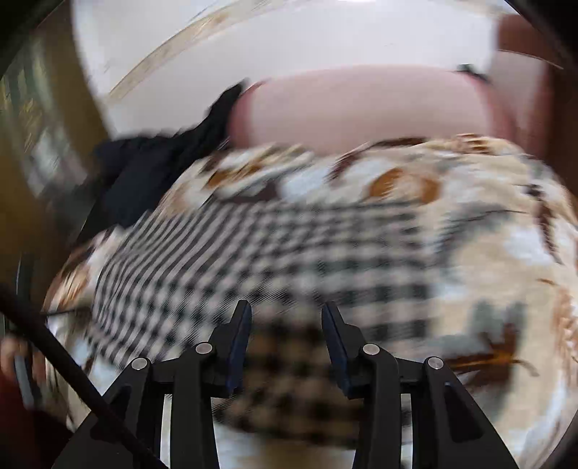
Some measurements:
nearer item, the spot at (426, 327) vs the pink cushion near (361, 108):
spot at (426, 327)
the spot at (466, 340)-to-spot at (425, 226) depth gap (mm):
113
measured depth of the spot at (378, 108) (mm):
406
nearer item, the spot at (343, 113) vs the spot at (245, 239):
spot at (245, 239)
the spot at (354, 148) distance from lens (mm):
472
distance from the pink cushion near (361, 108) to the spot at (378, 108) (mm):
40
